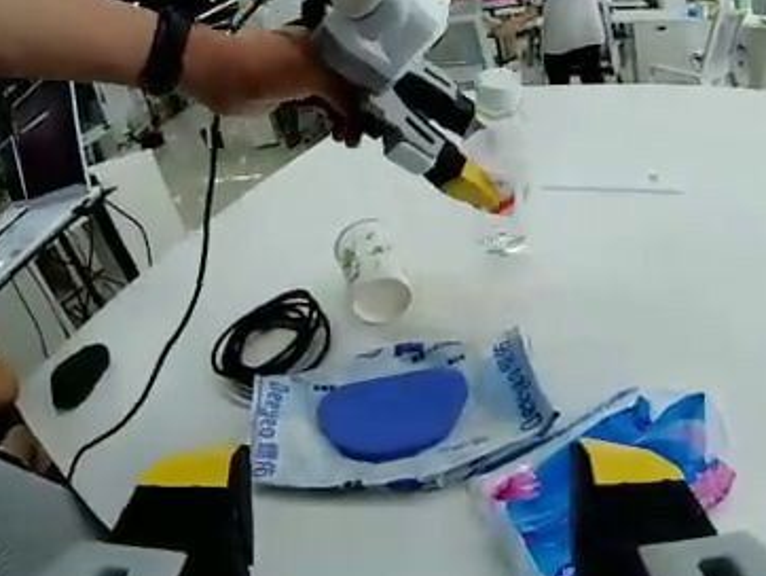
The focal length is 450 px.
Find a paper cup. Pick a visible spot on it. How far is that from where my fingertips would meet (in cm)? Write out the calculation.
Where the fingertips would meet: at (441, 442), depth ≈ 12.8 cm
Paper cup: at (373, 267), depth ≈ 37.8 cm
Ahead = object depth − fingertip depth = 37.8 − 12.8 = 25.0 cm
Right of the fingertips ≈ -3.7 cm
Down from the fingertips ≈ -4.8 cm
Total distance = √(ahead² + right² + down²) = √(25.0² + (-3.7)² + (-4.8)²) = 25.7 cm
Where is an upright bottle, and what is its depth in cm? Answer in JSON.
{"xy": [502, 162], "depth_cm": 31.7}
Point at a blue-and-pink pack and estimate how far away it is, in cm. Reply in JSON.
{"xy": [536, 524], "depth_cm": 19.5}
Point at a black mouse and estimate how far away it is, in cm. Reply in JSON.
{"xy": [81, 373], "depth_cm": 40.5}
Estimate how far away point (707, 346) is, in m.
0.274
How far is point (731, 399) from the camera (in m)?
0.231
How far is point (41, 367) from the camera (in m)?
0.459
